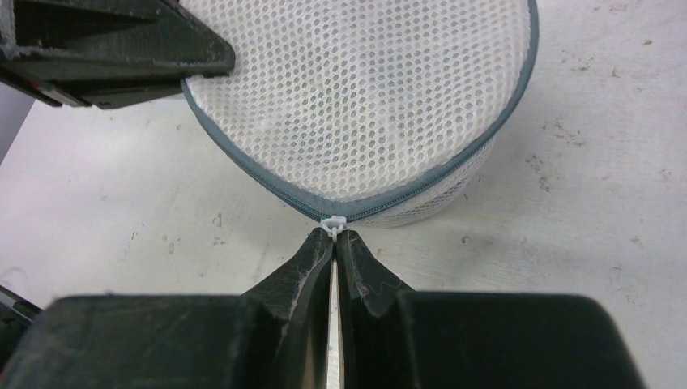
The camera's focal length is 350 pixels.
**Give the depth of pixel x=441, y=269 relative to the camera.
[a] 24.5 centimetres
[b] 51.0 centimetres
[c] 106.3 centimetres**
[a]

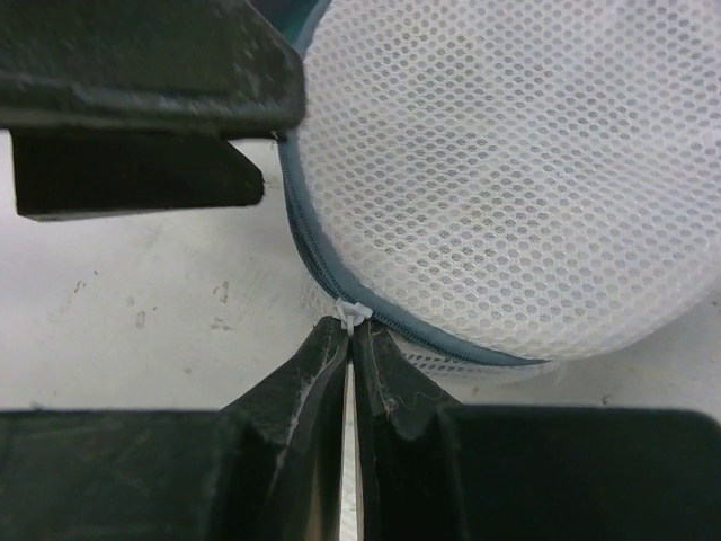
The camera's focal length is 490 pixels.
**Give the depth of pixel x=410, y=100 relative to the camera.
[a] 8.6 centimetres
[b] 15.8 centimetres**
[b]

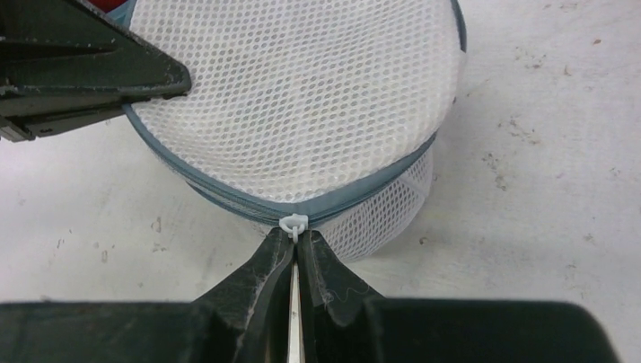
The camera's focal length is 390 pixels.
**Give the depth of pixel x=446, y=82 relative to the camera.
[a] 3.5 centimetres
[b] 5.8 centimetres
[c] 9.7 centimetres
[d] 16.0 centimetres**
[d]

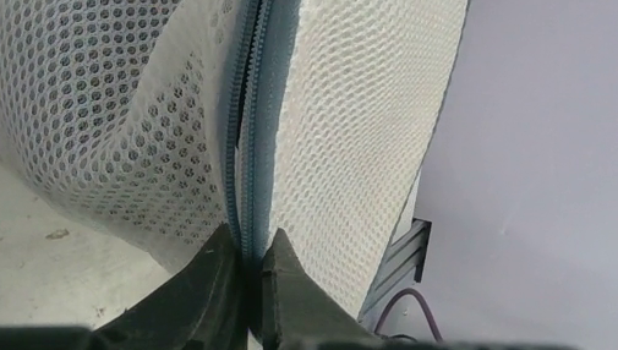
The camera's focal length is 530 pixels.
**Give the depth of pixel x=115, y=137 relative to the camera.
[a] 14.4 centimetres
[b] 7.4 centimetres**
[a]

